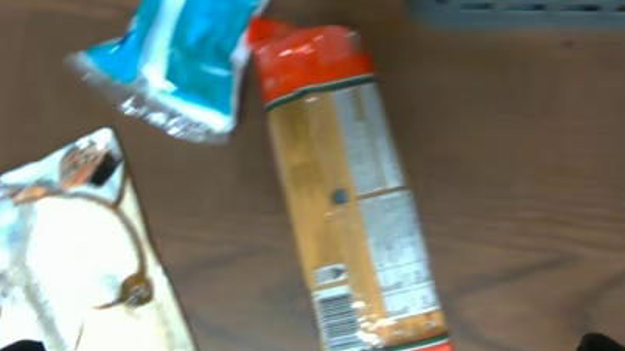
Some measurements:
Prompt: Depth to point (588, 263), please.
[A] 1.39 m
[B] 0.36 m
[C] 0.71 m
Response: [B]

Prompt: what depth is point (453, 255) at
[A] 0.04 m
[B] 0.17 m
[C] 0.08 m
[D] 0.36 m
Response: [D]

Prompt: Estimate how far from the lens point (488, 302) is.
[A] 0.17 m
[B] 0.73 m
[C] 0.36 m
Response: [C]

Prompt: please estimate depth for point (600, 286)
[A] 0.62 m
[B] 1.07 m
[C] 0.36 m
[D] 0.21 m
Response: [C]

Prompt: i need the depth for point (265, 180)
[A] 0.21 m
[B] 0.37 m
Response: [B]

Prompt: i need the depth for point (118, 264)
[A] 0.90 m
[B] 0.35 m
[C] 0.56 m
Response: [B]

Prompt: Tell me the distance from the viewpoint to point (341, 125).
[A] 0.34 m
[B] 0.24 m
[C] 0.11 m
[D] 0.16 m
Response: [A]

